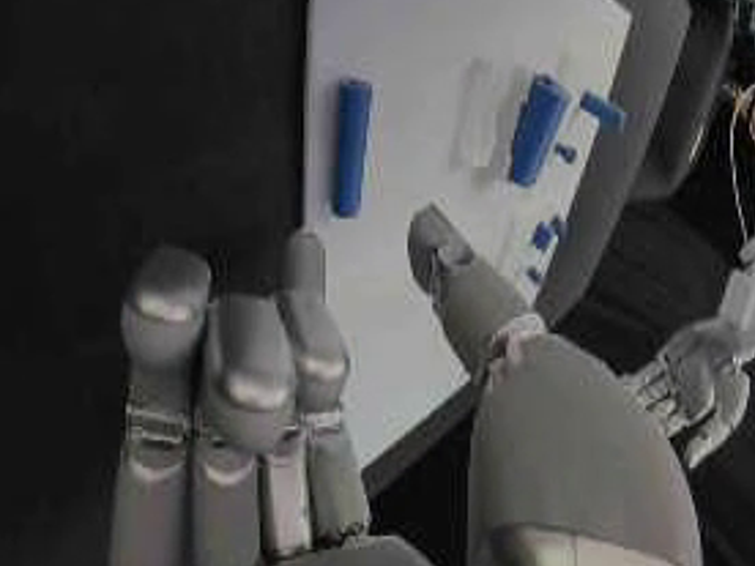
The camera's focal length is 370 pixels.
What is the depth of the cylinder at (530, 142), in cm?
20.7
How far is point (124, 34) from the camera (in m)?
0.09
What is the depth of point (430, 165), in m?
0.21
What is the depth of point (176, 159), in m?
0.12
